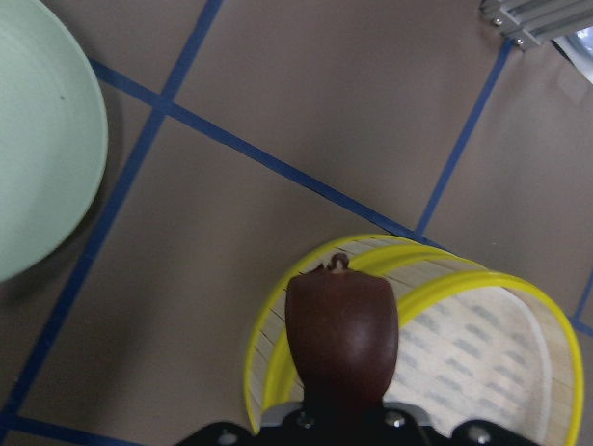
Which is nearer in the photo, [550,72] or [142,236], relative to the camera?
[142,236]

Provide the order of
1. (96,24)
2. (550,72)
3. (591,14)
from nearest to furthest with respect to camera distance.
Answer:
(96,24)
(591,14)
(550,72)

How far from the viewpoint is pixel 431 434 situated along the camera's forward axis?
11.3cm

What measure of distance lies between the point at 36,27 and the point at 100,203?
0.113 metres

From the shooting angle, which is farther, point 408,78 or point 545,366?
point 408,78

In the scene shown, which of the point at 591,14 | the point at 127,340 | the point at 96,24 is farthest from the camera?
the point at 591,14

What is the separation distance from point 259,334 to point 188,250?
0.082 m

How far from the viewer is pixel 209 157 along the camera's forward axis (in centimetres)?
33.3

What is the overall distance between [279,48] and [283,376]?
23.9 cm

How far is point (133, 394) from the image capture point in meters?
0.329

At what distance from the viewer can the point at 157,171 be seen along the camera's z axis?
0.320m

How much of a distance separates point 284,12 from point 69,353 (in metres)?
0.294

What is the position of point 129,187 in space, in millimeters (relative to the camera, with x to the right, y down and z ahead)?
(-117, -25, 314)

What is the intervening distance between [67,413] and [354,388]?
0.270 m

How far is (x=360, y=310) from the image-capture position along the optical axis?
0.137 meters

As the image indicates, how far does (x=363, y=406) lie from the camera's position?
0.407 feet

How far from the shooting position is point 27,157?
0.284 meters

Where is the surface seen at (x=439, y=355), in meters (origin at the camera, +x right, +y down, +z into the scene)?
(0.102, 0.095, 0.318)

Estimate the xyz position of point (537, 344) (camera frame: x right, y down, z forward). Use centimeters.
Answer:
(18.2, 9.1, 33.3)

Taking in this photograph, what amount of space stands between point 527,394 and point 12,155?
0.403m

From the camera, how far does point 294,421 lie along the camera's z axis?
0.114 metres

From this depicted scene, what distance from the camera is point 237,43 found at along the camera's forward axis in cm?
33.2
